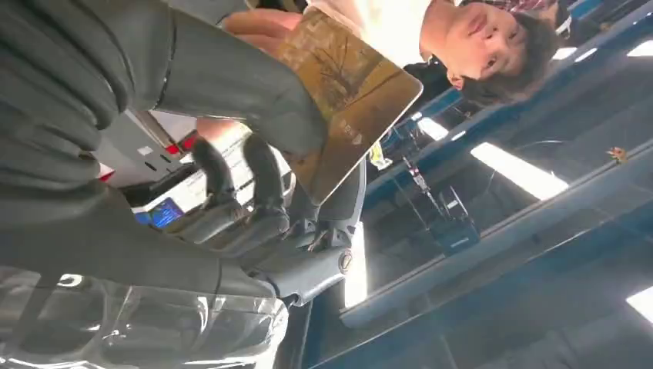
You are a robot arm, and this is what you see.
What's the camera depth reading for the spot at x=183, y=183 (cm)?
118.8 cm from the camera.
